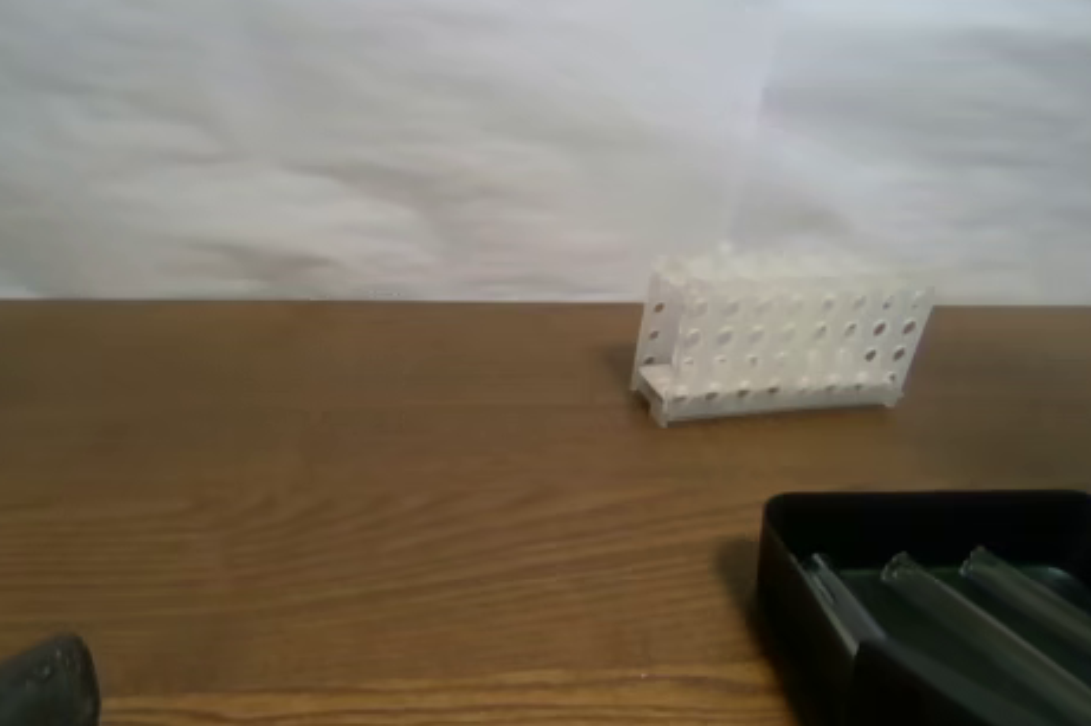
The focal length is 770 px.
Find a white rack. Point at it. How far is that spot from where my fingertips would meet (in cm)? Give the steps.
Where the fingertips would meet: pixel (467, 684), depth ~ 9.7 cm
White rack: pixel (772, 336), depth ~ 46.6 cm
Forward = object depth - fingertip depth = 46.6 - 9.7 = 36.9 cm
Right of the fingertips ~ 18.6 cm
Down from the fingertips ~ -7.5 cm
Distance = sqrt(forward**2 + right**2 + down**2) = sqrt(36.9**2 + 18.6**2 + (-7.5)**2) = 42.0 cm
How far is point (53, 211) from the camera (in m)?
0.57
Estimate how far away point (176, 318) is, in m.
0.58
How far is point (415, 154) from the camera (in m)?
0.57
